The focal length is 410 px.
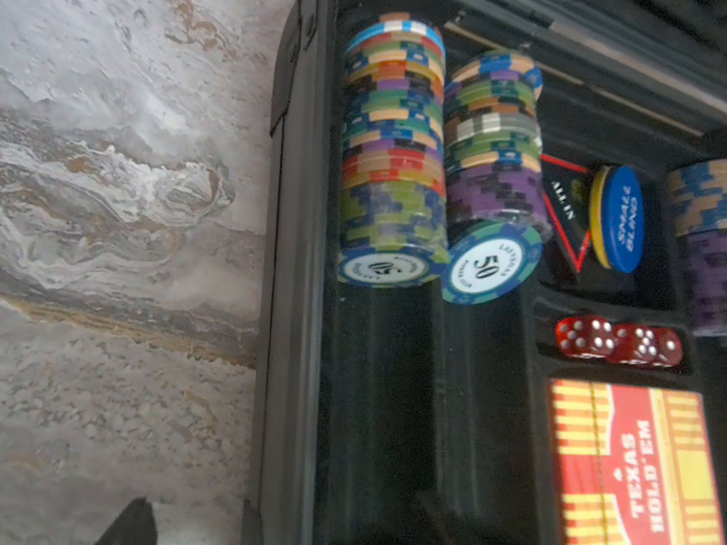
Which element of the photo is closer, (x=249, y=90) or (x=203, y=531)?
(x=203, y=531)

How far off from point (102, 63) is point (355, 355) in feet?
0.443

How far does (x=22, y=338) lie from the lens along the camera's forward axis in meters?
0.104

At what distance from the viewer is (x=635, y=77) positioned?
0.644 ft

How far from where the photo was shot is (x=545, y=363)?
0.572 feet

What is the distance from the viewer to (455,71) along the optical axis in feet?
0.550

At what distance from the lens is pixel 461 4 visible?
0.155 metres

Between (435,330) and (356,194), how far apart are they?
2.10 inches

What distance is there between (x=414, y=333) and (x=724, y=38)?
20.1 centimetres

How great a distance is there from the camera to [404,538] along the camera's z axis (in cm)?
13.9

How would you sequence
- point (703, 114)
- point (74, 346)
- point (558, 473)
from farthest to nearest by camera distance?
point (703, 114) > point (558, 473) > point (74, 346)

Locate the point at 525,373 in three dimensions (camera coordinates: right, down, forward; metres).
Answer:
(0.059, 0.036, 0.167)

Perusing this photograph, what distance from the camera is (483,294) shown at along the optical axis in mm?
175

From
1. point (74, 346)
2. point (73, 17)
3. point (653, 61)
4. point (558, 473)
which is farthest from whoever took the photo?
point (653, 61)

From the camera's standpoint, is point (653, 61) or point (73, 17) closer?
point (73, 17)

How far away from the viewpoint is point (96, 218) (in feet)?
0.400

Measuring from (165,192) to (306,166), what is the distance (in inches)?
2.30

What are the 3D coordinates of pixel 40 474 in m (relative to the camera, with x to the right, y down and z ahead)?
(-0.093, 0.055, 0.100)

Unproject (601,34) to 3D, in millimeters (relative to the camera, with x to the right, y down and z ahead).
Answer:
(90, -87, 183)

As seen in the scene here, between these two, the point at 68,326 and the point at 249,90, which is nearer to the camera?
the point at 68,326

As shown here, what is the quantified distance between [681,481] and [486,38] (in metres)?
0.185

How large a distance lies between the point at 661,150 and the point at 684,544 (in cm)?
16.2

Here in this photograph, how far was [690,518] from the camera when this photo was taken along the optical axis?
0.192m
